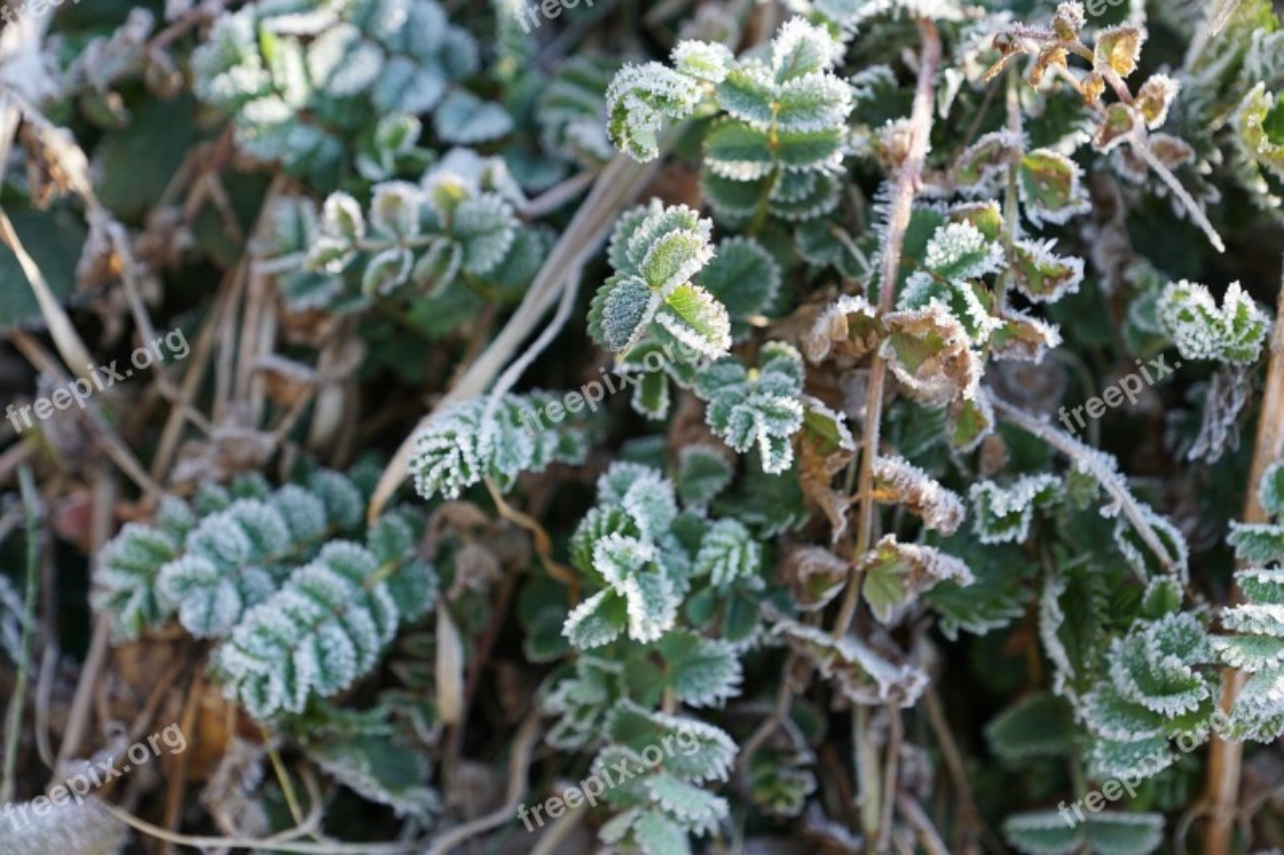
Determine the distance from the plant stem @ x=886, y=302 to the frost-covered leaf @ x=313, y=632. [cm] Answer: 17.2 centimetres
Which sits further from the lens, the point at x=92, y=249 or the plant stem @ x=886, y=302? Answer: The point at x=92, y=249
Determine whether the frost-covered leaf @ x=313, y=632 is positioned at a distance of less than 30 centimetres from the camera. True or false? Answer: False
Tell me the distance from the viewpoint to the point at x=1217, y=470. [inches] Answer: 20.1 inches
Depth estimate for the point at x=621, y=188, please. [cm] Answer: 54.1 centimetres
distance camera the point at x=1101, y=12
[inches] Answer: 20.1 inches
